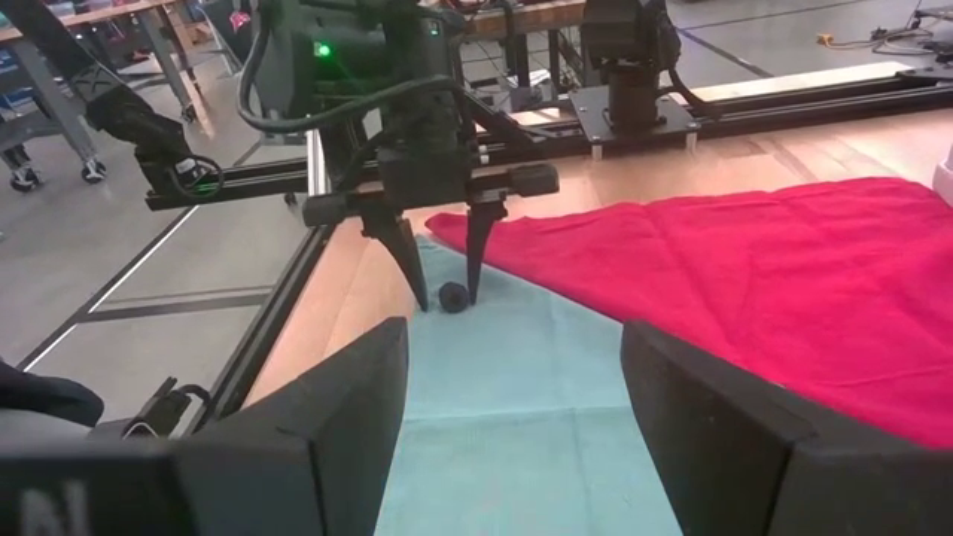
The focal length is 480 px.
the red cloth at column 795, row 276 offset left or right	right 21.9 cm
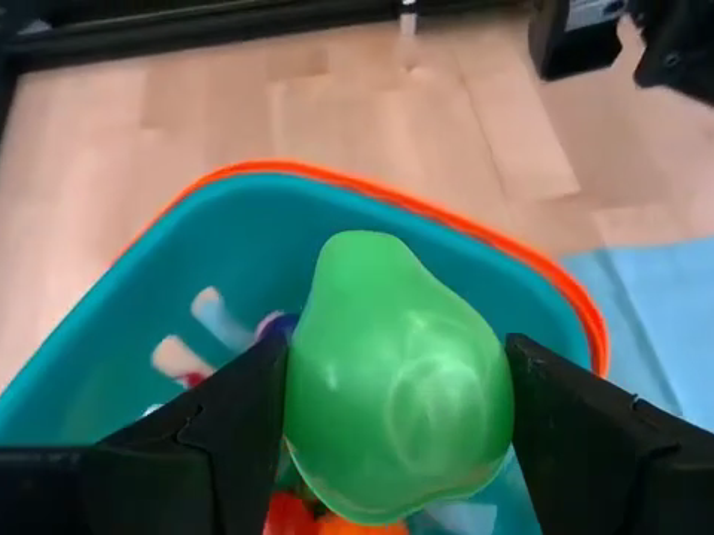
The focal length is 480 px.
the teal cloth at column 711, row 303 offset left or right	right 17.8 cm
